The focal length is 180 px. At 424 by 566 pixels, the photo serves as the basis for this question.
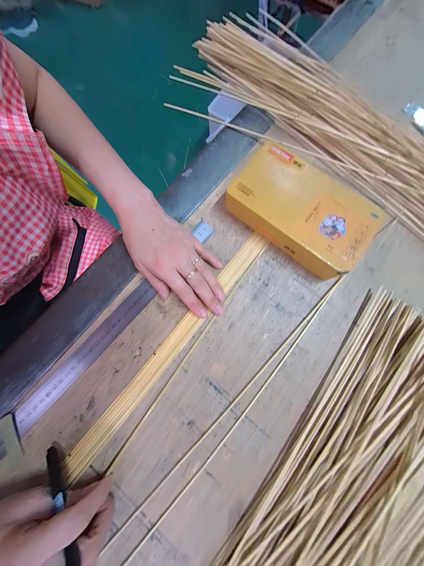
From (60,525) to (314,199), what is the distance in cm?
41.6

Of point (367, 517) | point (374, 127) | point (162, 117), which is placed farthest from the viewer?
point (162, 117)

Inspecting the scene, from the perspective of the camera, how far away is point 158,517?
203mm

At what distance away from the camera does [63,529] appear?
6.18 inches

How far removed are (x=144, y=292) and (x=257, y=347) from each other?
0.168 metres

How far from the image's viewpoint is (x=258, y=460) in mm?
213

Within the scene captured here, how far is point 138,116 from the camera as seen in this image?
143.9 cm

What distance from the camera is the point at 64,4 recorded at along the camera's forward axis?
122.3 centimetres

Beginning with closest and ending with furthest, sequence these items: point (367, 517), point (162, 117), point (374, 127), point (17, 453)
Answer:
point (367, 517)
point (17, 453)
point (374, 127)
point (162, 117)

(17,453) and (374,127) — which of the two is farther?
(374,127)

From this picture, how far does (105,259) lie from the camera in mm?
259

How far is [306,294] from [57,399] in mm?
347

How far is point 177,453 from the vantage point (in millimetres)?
215

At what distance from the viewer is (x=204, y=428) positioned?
0.721 feet

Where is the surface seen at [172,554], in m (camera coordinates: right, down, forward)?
(-0.042, 0.287, 0.195)

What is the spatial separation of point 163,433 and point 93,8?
2.351 meters

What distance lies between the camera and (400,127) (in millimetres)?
255

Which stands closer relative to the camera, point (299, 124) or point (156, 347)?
point (156, 347)

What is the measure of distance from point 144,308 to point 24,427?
7.67 inches

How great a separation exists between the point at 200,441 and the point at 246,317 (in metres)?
0.154

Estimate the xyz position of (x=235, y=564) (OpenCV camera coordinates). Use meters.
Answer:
(0.024, 0.281, 0.185)

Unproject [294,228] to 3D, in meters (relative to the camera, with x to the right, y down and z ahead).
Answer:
(0.103, -0.069, 0.231)
